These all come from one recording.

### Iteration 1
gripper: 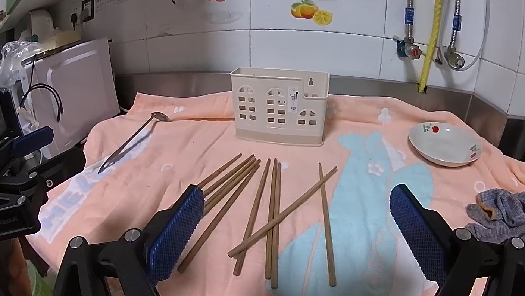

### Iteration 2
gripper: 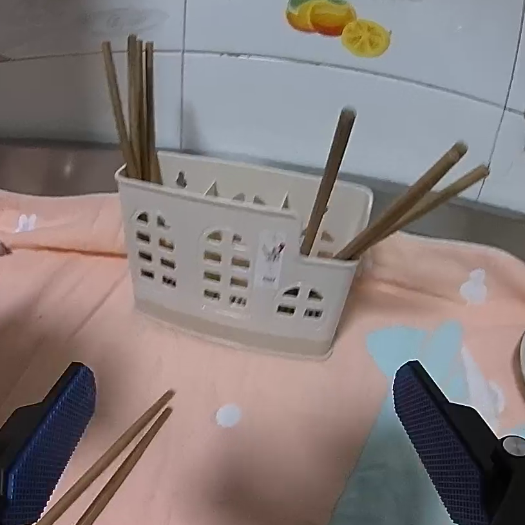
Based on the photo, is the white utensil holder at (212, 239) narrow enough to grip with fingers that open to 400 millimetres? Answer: yes
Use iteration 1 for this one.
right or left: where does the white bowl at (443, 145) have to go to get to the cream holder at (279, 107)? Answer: left
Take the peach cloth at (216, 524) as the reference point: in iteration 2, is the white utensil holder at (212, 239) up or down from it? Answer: up
